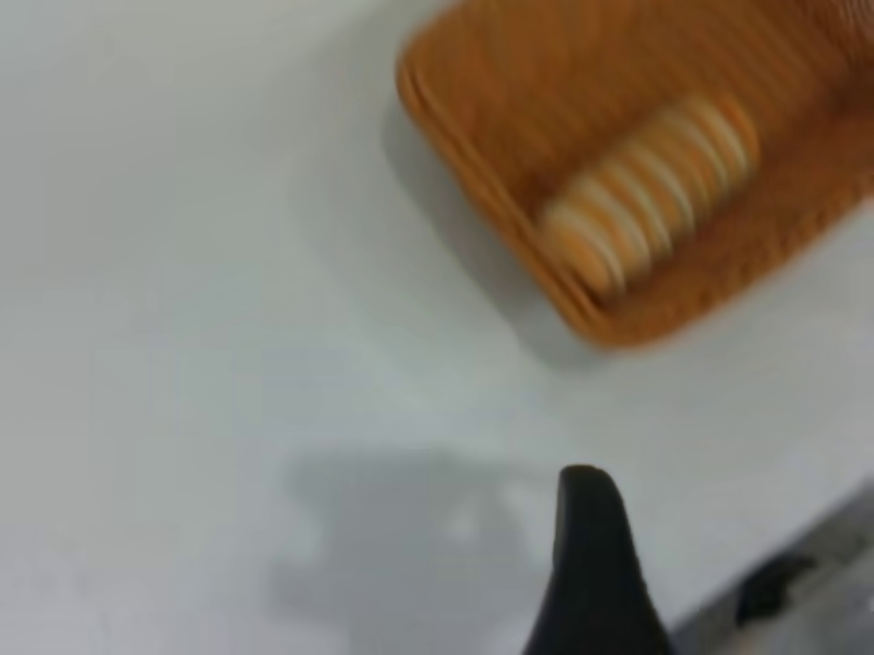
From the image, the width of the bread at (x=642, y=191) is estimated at 6.3 centimeters.
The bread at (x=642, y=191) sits 44.0 centimeters from the camera.
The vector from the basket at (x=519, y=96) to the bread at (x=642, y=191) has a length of 10.4 centimeters.
